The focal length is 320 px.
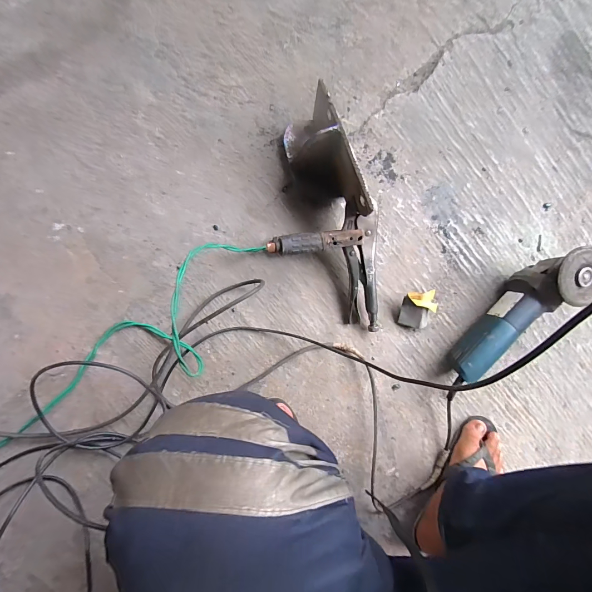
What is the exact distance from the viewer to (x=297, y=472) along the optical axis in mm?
177

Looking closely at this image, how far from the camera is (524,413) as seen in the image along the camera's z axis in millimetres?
596

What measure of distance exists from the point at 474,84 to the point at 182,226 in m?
0.567

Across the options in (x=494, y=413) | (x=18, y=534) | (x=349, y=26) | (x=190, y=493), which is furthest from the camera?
(x=494, y=413)

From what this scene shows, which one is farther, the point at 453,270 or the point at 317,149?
the point at 453,270

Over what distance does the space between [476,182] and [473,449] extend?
466 mm

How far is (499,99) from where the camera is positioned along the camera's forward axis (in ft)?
1.884

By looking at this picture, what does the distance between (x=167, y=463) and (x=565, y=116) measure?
822 millimetres

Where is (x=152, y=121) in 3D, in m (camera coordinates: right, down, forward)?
(-0.216, -0.263, 0.481)

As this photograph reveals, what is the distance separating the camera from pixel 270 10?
508 millimetres

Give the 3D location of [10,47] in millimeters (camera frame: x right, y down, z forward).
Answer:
(-402, -351, 451)

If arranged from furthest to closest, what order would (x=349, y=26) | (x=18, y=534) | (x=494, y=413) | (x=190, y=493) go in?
(x=494, y=413) → (x=349, y=26) → (x=18, y=534) → (x=190, y=493)

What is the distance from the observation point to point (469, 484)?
1.533 feet

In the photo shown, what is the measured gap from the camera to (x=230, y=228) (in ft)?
1.658

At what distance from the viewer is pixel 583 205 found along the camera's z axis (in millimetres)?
601

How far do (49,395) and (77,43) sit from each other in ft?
1.683

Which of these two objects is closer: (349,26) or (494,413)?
(349,26)

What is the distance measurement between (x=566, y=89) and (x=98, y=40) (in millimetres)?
801

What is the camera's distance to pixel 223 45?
49.8 centimetres

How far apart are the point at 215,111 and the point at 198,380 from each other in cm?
42.0

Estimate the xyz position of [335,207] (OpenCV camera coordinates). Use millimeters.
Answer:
(66, -148, 531)

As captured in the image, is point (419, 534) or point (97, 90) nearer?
point (97, 90)

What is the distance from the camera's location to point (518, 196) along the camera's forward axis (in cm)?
58.4
